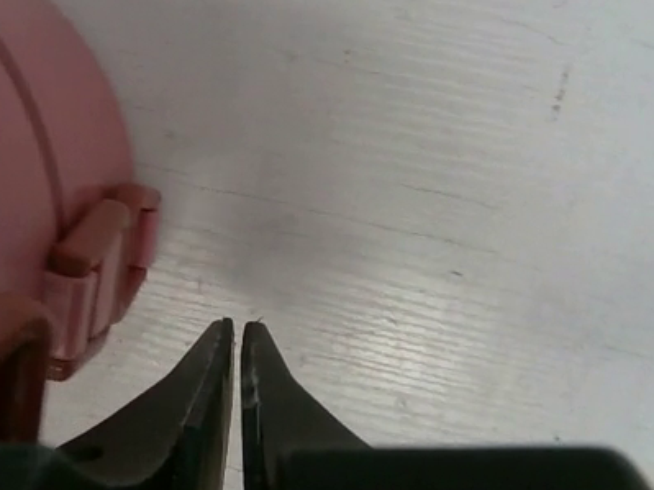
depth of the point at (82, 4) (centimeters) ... 18.3
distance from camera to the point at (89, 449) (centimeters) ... 7.5
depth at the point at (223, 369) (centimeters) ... 11.0
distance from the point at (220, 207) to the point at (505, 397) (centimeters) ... 11.4
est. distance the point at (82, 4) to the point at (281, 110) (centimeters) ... 6.6
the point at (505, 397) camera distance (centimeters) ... 21.9
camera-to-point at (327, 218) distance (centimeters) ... 20.2
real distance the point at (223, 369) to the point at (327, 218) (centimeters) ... 9.8
